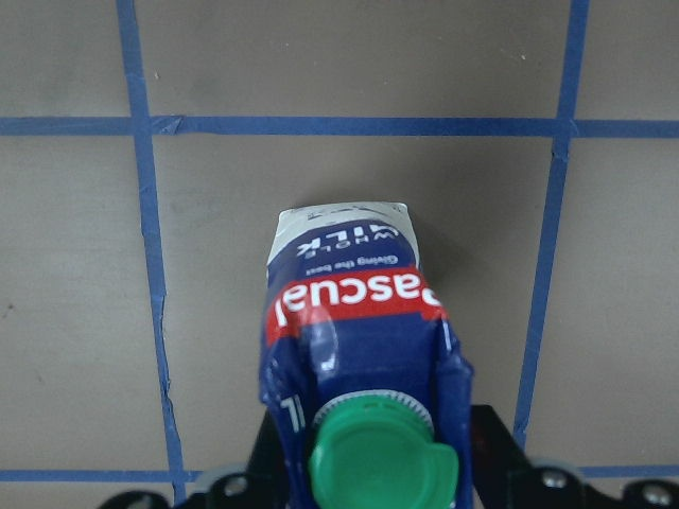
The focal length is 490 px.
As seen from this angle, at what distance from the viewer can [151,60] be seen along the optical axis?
264 millimetres

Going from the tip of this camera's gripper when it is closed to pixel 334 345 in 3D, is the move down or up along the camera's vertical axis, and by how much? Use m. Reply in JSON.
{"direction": "up", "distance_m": 0.035}

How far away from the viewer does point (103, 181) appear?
11.15 inches

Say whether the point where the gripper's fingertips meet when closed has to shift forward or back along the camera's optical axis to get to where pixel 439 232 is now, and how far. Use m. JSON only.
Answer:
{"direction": "forward", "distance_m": 0.135}

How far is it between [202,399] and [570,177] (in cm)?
27.0

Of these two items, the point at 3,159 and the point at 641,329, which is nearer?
the point at 3,159

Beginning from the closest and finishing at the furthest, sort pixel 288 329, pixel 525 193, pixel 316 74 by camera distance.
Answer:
1. pixel 288 329
2. pixel 316 74
3. pixel 525 193

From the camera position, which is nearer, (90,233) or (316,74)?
(316,74)

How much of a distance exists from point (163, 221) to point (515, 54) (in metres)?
0.218

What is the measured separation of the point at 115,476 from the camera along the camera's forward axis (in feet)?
1.137

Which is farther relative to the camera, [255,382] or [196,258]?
[255,382]

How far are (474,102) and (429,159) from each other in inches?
1.54

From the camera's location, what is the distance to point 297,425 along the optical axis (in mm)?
117

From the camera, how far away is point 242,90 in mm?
269

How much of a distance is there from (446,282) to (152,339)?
18.9 centimetres

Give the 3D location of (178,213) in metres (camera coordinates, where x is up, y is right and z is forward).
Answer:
(0.024, -0.096, 0.290)

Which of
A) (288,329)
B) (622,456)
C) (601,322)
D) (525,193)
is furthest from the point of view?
(622,456)

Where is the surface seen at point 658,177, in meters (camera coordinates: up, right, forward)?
(0.045, 0.185, 0.287)

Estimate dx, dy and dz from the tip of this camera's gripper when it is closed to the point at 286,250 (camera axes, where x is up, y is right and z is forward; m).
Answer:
(0.059, -0.031, 0.016)

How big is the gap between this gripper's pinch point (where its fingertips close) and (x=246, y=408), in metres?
0.193

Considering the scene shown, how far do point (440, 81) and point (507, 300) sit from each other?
13.9cm

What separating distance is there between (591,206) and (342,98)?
160 millimetres

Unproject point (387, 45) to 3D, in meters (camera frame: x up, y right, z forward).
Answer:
(0.112, 0.025, 0.263)

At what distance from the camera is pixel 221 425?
335 millimetres

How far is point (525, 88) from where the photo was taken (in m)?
0.271

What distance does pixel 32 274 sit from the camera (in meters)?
0.300

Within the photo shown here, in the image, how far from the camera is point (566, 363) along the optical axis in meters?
0.324
